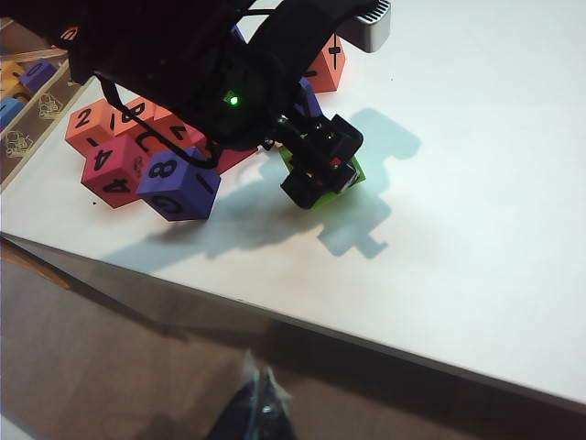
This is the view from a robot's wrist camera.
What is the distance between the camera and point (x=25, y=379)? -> 140.9 cm
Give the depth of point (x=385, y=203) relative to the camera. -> 34.4 cm
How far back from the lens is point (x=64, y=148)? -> 59.1 cm
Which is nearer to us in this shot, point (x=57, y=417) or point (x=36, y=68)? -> Point (x=36, y=68)
